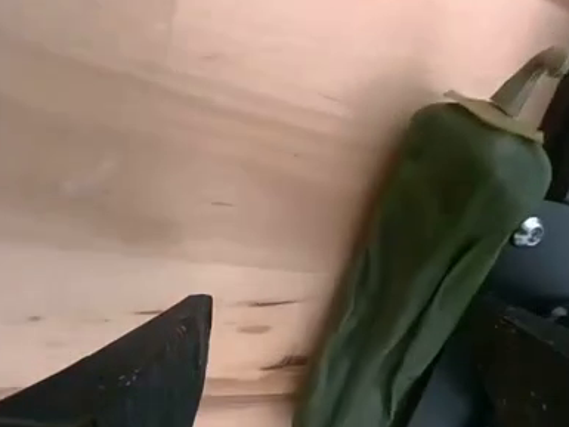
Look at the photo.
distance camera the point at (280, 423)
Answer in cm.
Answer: 16.4cm
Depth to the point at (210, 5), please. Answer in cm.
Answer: 10.8cm
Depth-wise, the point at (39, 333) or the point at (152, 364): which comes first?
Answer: the point at (152, 364)
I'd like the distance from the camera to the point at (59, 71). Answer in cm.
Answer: 10.3cm
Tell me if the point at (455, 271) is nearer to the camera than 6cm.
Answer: no
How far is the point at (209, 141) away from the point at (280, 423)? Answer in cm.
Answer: 10.3cm
